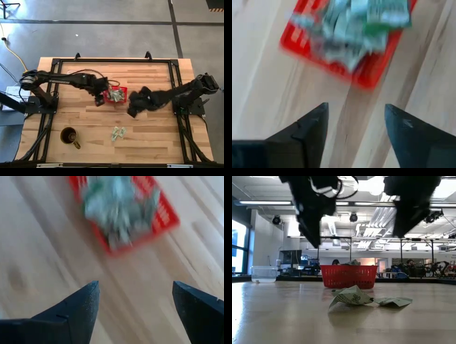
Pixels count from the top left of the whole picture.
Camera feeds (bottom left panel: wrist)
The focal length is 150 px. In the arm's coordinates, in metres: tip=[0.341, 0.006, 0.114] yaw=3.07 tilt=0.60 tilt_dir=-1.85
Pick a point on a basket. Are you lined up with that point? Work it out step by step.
Basket: at (123, 210)
Where the gripper would land, going straight down: (118, 291)
Offset right in the image ≈ 0.000 m
Offset up in the image ≈ 0.110 m
Image right, in the arm's axes = (cos(yaw), sin(yaw)) = (cos(3.07), sin(3.07)) = (-0.997, 0.072)
Image up, in the arm's axes = (-sin(yaw), cos(yaw)) = (-0.072, -0.997)
Move = offset right × image right + offset up × image up = 0.000 × (-0.997, 0.072) + 0.110 × (-0.072, -0.997) = (-0.008, -0.110) m
Target = tip + move = (0.341, 0.006) + (-0.008, -0.110) = (0.333, -0.104) m
Length of the move = √((-0.008)² + (-0.110)²) = 0.110 m
Lined up (within 0.02 m)? 0.110 ≥ 0.02, so no
